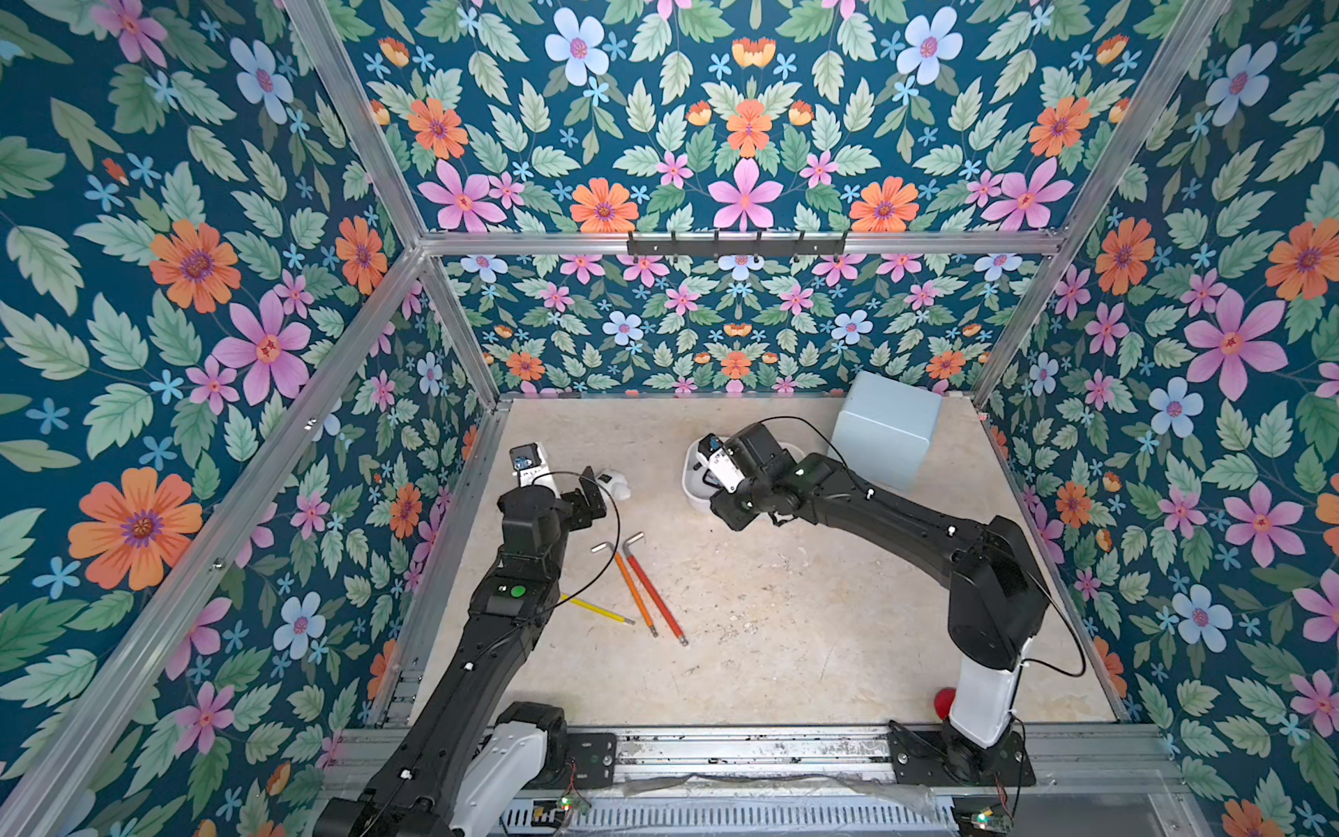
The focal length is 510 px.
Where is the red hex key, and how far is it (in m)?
(627, 545), 0.977 m
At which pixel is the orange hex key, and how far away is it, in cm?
(632, 585), 92.7 cm
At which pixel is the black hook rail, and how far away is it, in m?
(675, 248), 0.940 m
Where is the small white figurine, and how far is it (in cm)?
(618, 487), 101.8 cm
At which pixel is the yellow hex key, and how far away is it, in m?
(599, 612), 0.898 m
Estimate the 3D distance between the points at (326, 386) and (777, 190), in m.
0.763
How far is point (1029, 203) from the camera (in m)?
0.909
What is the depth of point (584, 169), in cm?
85.9
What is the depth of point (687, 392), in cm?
125.3
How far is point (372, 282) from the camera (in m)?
0.851
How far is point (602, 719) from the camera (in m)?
0.793
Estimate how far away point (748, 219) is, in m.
0.932
